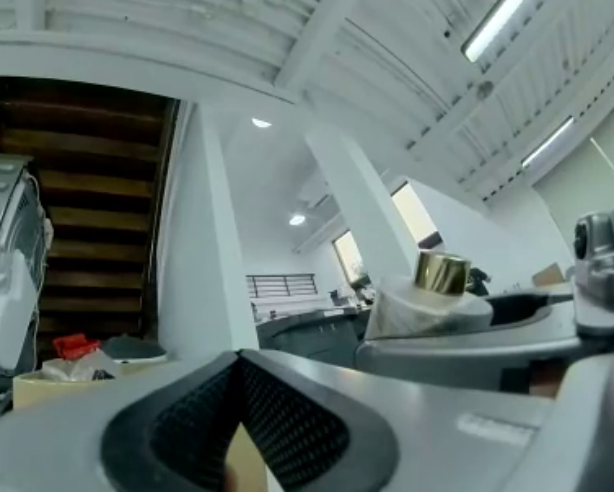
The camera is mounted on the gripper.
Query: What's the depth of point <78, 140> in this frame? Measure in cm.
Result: 106.7 cm
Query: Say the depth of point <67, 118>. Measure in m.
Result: 0.948 m
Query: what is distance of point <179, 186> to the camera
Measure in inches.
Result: 60.1 in
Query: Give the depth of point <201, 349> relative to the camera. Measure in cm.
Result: 95.6 cm
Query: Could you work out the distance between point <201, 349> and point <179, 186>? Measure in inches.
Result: 44.9 in
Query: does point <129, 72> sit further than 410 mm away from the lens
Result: yes
